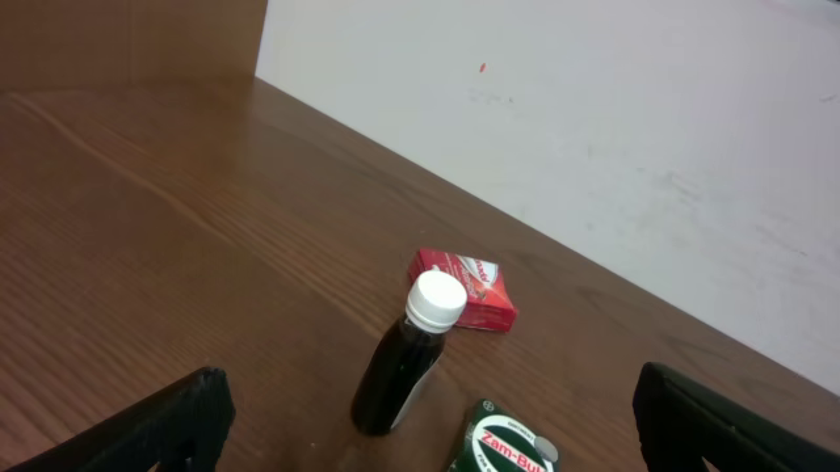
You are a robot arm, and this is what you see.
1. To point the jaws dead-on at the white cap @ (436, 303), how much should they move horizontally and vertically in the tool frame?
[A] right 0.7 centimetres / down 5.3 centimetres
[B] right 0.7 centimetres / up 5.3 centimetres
A
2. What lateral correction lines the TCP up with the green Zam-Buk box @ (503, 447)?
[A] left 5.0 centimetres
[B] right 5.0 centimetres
B
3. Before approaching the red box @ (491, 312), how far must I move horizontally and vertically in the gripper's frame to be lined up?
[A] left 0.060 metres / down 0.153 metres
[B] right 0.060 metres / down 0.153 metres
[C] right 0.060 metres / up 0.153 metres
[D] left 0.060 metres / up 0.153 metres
B
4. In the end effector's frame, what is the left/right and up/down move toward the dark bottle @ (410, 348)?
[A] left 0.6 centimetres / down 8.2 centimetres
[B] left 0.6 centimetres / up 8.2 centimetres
A
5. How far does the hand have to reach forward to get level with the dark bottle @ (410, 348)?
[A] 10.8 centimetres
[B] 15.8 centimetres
A
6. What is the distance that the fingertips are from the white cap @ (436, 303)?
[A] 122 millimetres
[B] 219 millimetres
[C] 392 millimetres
A
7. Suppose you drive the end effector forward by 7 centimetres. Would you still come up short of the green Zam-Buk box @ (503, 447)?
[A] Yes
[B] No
A
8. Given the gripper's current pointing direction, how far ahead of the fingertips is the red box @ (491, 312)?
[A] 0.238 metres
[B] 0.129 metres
A
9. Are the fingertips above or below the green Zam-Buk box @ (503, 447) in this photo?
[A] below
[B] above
B
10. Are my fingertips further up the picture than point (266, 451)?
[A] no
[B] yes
B
